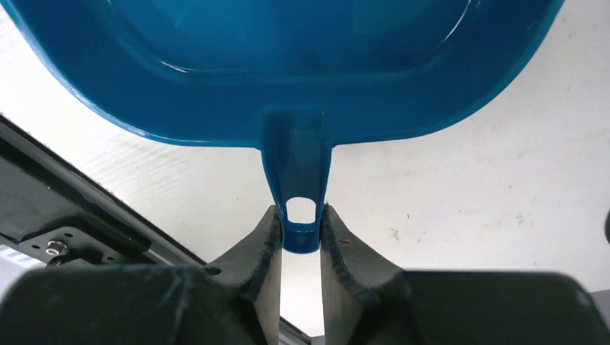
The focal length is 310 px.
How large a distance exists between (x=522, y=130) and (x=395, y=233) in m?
0.115

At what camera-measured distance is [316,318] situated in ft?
1.242

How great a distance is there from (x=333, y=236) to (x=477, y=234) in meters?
0.198

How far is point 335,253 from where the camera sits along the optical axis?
0.095 m

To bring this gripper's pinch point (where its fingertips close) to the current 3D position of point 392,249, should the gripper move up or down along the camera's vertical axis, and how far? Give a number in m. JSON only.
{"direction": "down", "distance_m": 0.049}

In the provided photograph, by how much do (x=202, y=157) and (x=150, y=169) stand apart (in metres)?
0.038

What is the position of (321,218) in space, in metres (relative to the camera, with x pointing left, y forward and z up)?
(-0.008, 0.135, -0.020)

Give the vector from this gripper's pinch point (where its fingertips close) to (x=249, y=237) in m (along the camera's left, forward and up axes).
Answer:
(0.016, -0.046, -0.004)

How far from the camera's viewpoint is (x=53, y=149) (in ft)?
0.613

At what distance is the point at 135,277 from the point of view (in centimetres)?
3.4

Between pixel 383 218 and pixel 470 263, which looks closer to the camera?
pixel 383 218

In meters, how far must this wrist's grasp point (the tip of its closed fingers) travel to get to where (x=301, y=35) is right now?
0.077

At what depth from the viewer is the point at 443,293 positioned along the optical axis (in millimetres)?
33

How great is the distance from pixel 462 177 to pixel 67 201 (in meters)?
0.282

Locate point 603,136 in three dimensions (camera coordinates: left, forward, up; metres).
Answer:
(-0.177, 0.180, 0.021)

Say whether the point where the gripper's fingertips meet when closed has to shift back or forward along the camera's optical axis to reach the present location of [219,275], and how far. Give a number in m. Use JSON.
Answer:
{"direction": "back", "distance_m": 0.080}

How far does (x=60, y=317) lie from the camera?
0.101 ft

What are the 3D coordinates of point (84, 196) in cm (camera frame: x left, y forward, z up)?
(16.4, 23.4, -1.8)

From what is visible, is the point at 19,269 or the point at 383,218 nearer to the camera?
the point at 383,218

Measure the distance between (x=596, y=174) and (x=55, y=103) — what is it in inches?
13.02

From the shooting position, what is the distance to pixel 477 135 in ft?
0.590

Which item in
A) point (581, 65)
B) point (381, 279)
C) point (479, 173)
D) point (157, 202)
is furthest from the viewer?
point (157, 202)

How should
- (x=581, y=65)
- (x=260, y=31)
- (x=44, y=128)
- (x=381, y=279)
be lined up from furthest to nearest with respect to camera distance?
(x=44, y=128)
(x=581, y=65)
(x=260, y=31)
(x=381, y=279)

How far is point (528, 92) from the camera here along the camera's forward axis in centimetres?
16.0

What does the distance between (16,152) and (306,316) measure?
31.9 centimetres

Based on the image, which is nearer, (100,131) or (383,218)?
(100,131)

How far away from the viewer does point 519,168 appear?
0.651 ft
